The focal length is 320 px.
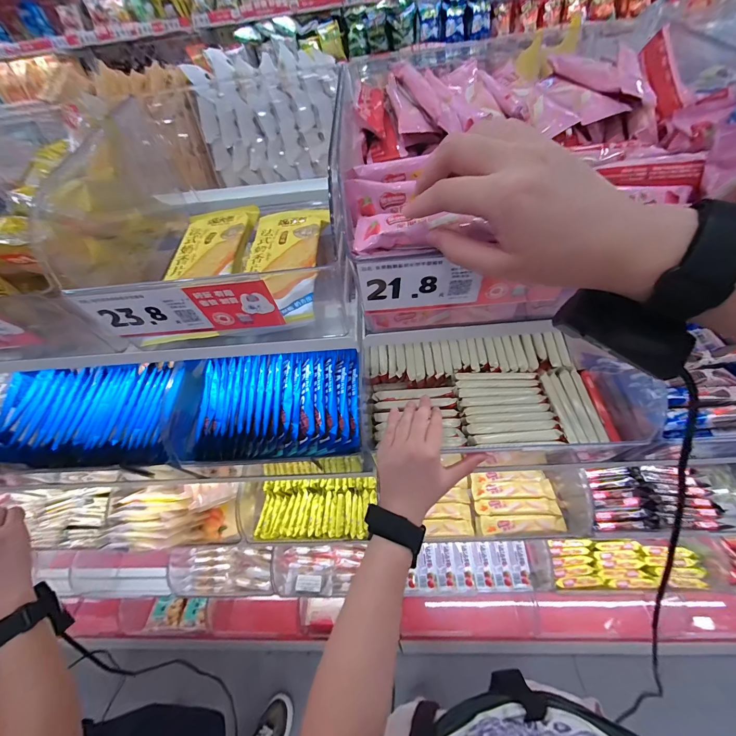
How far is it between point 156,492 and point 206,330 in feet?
1.470

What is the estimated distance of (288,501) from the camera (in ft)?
2.101

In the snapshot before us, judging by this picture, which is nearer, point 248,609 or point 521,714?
point 521,714

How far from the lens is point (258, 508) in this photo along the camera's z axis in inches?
25.91

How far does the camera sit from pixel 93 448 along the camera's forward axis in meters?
0.407

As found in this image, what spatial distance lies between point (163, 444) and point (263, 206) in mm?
377

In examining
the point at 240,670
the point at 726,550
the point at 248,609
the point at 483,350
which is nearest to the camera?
the point at 483,350

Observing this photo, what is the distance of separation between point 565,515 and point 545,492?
0.047m

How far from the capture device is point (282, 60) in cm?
47.0

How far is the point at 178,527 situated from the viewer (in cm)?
58.5

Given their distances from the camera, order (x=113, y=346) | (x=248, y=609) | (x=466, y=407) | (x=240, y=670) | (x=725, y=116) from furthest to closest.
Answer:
(x=240, y=670) > (x=248, y=609) > (x=466, y=407) > (x=113, y=346) > (x=725, y=116)

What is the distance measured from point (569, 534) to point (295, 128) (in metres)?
0.831

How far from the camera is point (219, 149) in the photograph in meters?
0.522

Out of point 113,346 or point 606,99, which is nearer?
point 606,99

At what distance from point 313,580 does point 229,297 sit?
28.88 inches

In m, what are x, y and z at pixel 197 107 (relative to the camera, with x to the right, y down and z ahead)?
(-0.262, -0.399, 0.496)

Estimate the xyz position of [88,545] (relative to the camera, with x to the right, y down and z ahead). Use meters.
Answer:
(-0.499, 0.316, 0.578)

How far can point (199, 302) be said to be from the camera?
280mm

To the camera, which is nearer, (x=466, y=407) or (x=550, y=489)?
(x=466, y=407)

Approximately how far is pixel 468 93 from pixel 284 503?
675 millimetres

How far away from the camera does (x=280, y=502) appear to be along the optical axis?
0.639 m

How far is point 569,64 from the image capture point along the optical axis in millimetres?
329

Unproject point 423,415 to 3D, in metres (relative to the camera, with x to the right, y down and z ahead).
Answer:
(0.068, 0.057, 0.394)
